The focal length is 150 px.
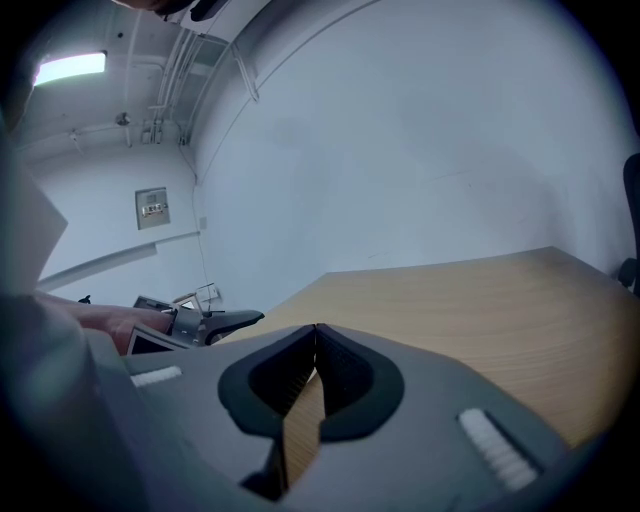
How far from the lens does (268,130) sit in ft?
2.59

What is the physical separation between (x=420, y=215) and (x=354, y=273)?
0.36m

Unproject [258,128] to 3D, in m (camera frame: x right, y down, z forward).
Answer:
(-0.421, -0.863, 0.835)

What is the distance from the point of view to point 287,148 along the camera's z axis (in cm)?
74.4

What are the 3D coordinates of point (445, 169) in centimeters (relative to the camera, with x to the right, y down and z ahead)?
(43.4, -28.6, 39.1)

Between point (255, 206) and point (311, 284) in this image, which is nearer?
point (311, 284)

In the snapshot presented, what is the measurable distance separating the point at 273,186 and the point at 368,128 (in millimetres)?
620

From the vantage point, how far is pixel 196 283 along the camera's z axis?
1809mm

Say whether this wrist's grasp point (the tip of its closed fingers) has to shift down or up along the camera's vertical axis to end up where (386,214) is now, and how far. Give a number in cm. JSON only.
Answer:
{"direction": "up", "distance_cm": 20.2}

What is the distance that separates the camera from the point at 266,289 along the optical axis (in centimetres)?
119.7

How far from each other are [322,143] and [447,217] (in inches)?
24.25

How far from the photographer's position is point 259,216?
1021 mm

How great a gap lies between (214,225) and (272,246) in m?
1.15

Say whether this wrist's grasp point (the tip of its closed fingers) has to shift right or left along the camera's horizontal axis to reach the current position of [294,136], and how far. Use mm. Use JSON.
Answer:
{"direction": "left", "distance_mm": 126}

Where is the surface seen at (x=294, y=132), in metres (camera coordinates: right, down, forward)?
(-0.134, -0.652, 0.690)

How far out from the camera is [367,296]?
0.43 meters

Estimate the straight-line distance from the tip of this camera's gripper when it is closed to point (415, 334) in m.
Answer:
0.24

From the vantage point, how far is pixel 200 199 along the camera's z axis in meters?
1.84

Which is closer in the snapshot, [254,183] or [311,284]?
[311,284]

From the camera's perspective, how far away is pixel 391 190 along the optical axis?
0.52 meters

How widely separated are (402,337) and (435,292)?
0.18m

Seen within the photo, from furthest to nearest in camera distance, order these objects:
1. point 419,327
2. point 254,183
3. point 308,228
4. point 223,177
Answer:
point 223,177
point 254,183
point 308,228
point 419,327

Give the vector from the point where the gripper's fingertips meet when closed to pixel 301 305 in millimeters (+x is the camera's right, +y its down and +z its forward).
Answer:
(-53, 127, 390)

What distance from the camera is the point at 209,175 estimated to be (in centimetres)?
146.8

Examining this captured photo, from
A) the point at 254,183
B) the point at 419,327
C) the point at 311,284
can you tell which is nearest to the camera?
the point at 419,327

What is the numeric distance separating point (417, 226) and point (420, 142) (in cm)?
31.1

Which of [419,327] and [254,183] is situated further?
[254,183]
